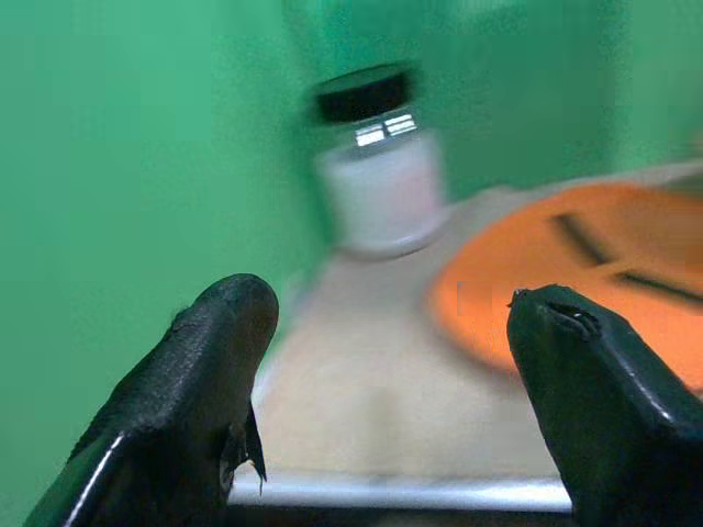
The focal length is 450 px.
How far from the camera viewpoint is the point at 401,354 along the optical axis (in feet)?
1.069

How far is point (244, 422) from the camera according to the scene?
8.5 centimetres

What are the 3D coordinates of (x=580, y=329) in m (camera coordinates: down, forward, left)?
(0.011, 0.074, -0.037)

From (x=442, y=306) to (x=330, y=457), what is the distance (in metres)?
0.134

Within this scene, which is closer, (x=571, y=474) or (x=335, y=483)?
(x=571, y=474)

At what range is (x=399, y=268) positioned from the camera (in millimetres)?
427

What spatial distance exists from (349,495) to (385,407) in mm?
60

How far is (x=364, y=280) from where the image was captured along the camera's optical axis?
422 mm

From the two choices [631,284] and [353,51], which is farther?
[353,51]

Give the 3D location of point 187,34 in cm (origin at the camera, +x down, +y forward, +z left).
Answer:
(-16.4, 32.2, 12.1)

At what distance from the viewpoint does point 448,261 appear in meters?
0.415

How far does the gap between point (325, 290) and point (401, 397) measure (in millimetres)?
155

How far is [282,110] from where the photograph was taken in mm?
422

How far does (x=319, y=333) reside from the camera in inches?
14.68

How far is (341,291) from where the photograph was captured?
0.416m

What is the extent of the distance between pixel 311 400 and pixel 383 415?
0.056 m

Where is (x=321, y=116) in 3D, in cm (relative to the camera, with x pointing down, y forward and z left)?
(-12.7, 39.3, 3.0)

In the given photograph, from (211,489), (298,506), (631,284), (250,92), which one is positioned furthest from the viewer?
(250,92)

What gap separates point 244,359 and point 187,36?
0.315 meters

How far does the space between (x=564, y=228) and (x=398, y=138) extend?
0.170 meters

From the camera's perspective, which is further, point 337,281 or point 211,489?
point 337,281

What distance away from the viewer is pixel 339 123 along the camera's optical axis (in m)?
0.387

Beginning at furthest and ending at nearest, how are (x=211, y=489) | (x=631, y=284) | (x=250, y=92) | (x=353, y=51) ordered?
1. (x=353, y=51)
2. (x=250, y=92)
3. (x=631, y=284)
4. (x=211, y=489)
